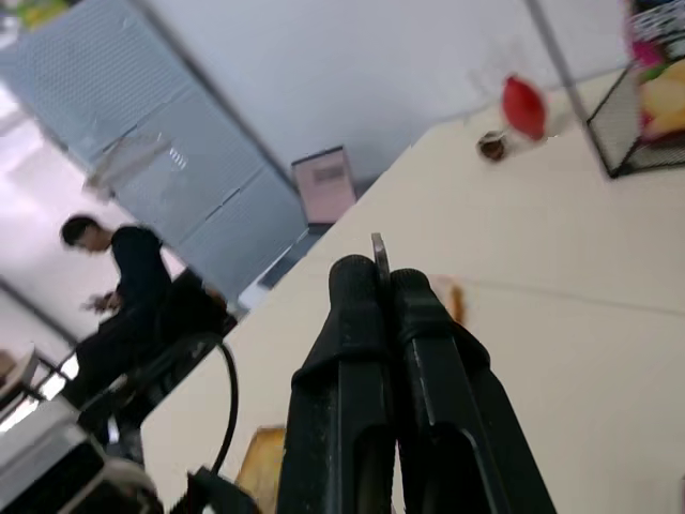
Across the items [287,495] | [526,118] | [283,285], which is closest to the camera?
[287,495]

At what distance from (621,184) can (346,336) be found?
0.422m

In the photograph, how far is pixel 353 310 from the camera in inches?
2.95

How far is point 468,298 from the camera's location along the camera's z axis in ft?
1.314

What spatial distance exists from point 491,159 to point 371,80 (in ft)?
1.451

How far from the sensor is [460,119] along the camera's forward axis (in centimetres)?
80.1

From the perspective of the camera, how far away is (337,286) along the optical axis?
0.288 feet

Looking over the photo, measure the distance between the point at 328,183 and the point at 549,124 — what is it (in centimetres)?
66.5

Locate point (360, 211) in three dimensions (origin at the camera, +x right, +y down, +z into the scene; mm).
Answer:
(41, -81, 765)

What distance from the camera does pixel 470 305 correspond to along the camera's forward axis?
0.390 m

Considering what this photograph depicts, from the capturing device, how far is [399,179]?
76.2cm

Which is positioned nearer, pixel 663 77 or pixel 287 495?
pixel 287 495

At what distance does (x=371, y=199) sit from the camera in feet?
2.542

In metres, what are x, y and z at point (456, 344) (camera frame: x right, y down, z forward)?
(0.020, 0.015, 0.070)

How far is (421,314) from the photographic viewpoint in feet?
0.238

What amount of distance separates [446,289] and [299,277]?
13.94 inches

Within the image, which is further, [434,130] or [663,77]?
[434,130]

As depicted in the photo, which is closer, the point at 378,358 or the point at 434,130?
the point at 378,358

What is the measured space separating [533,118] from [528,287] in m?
0.265

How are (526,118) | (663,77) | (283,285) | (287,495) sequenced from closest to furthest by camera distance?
(287,495)
(663,77)
(526,118)
(283,285)

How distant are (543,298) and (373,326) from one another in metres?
0.320

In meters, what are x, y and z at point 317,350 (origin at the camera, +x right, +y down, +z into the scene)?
(-0.003, 0.015, 0.069)

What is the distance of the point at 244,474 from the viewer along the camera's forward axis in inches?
14.89
